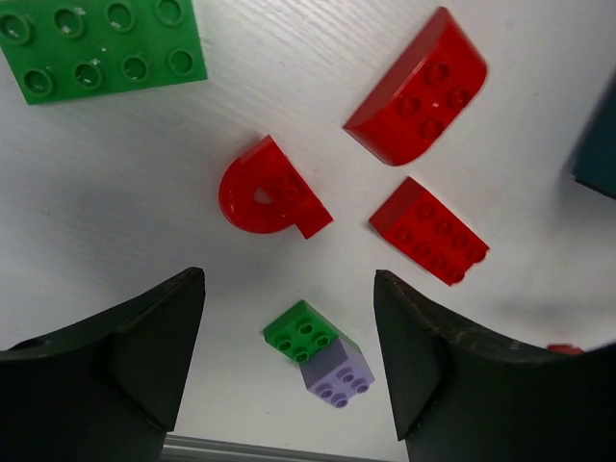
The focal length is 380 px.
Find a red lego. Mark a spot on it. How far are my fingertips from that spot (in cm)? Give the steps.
Where the fingertips would meet: pixel (287, 277), depth ≈ 14.9 cm
Red lego: pixel (439, 74), depth ≈ 15.4 cm
Ahead = object depth - fingertip depth = 15.4 - 14.9 = 0.5 cm
Right of the fingertips ≈ 6.2 cm
Down from the fingertips ≈ -8.3 cm
Total distance = sqrt(ahead^2 + right^2 + down^2) = sqrt(0.5^2 + 6.2^2 + (-8.3)^2) = 10.4 cm
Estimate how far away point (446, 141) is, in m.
0.192
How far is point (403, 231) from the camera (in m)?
0.191
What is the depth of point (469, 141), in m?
0.195
